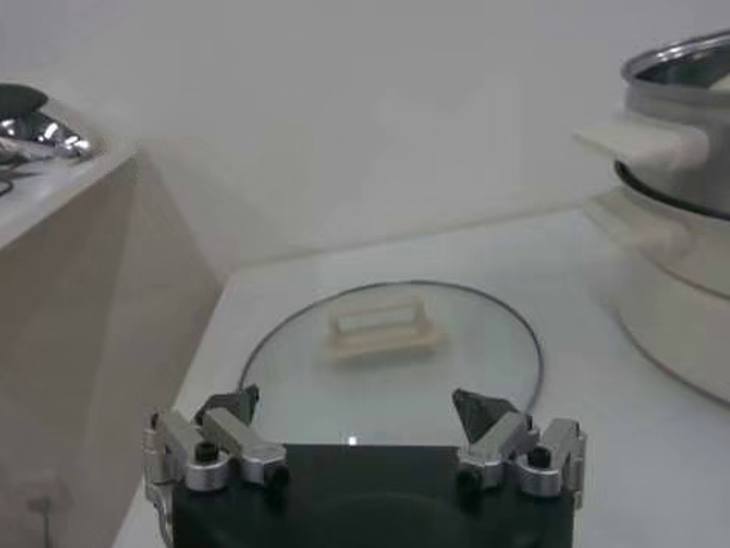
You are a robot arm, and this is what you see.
(1) What's the length of the vector from the point at (493, 241) to the cover at pixel (384, 358)?
Solution: 25.0 cm
(2) What's the length of the vector from the point at (367, 424) to the point at (560, 203)?
Solution: 44.1 cm
(3) What's the length of the vector from the point at (471, 349) to the point at (609, 432)?
Solution: 13.7 cm
(4) What's the length of the vector from the point at (669, 363) to the point at (103, 117)?
Solution: 67.3 cm
(5) At what distance from the camera does the point at (493, 241) appear?
Solution: 64.8 cm
(6) depth of the cover at pixel (384, 358)
Solution: 48.2 cm
(7) The point at (609, 432): more than 91 cm from the lens or not? (Y/N)
Solution: N
(8) The point at (367, 424) vs the point at (560, 203), which is nearer the lens?
Solution: the point at (367, 424)
